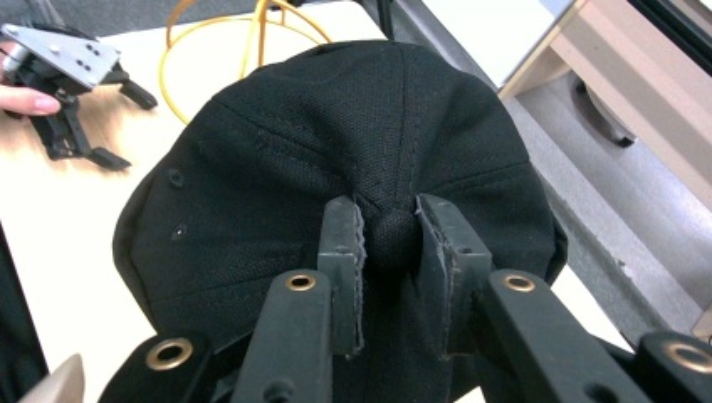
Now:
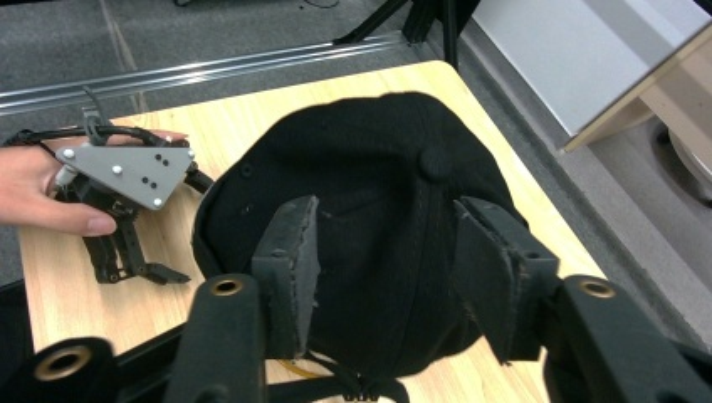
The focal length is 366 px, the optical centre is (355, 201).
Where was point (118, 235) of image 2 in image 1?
[63, 120]
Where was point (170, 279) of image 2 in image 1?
[114, 162]
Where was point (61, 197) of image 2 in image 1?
[9, 82]
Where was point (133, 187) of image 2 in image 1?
[70, 65]
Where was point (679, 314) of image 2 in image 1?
[592, 236]
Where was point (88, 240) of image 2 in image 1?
[35, 121]
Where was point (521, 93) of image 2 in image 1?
[453, 51]
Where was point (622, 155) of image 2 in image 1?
[545, 104]
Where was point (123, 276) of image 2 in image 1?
[71, 154]
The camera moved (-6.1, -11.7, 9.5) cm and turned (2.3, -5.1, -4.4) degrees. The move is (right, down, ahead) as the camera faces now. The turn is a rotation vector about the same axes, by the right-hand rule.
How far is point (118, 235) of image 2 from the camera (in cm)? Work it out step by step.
Same point in image 1: (63, 120)
Lens distortion: small
Without the rotation = (63, 120) rotated by (-2.3, 5.1, 4.4) degrees = (121, 120)
Disparity in y = 120 - 235 = -115 px
Pixels from centre = 120 - 201 = -81 px
Depth = (focal length × move down - pixels from centre × move ahead) / disparity = (366 × (-11.7) - (-81) × 9.5) / (-115) = (-4282.2 - (-769.5)) / (-115) = -3512.7 / (-115) = 30.5 cm
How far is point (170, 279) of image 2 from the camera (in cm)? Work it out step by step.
Same point in image 1: (114, 162)
Lens distortion: small
Without the rotation = (114, 162) rotated by (-2.3, 5.1, 4.4) degrees = (162, 162)
Disparity in y = 162 - 279 = -117 px
Pixels from centre = 162 - 201 = -39 px
Depth = (focal length × move down - pixels from centre × move ahead) / disparity = (366 × (-11.7) - (-39) × 9.5) / (-117) = (-4282.2 - (-370.5)) / (-117) = -3911.7 / (-117) = 33.4 cm
